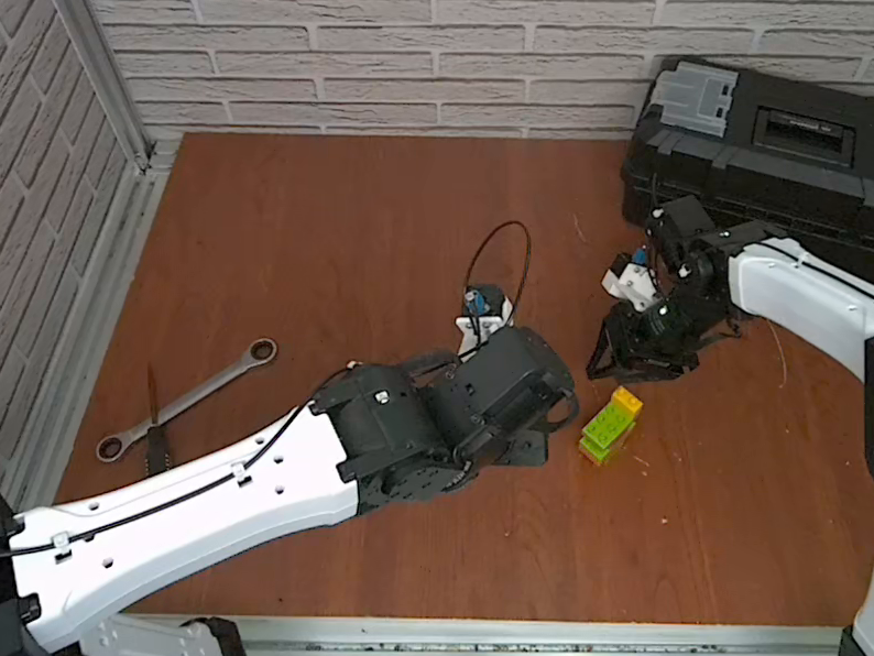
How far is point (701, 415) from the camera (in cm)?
96.0
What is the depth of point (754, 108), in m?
1.036
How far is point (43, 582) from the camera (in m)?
0.407
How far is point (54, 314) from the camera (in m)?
1.034
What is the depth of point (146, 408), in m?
0.950
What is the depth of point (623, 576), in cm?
84.5
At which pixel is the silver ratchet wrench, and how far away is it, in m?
(127, 437), 0.929 m
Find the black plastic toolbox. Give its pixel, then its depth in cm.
(716, 151), 99.8 cm
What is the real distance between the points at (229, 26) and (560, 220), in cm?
53.7
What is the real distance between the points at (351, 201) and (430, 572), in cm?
54.5
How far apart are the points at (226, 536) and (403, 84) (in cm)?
82.7
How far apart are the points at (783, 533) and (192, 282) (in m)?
0.800
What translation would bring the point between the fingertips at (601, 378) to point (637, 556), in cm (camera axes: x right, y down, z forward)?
2.9, 17.9, -6.7
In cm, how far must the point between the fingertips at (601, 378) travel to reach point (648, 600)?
23.6
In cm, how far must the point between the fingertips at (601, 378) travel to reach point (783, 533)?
25.6
